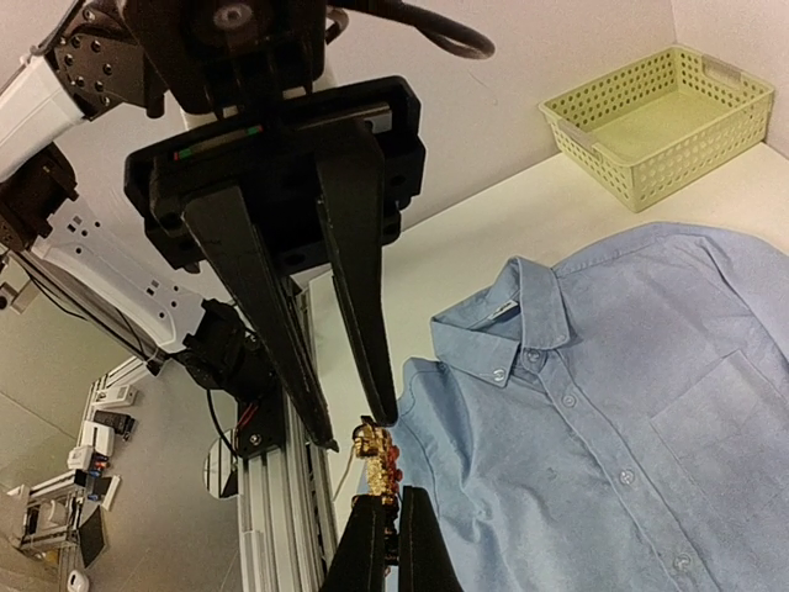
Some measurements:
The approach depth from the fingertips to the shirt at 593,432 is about 7 inches.
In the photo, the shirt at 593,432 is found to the right of the gripper.
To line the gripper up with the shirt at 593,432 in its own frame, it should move 7 inches to the right and 6 inches down.
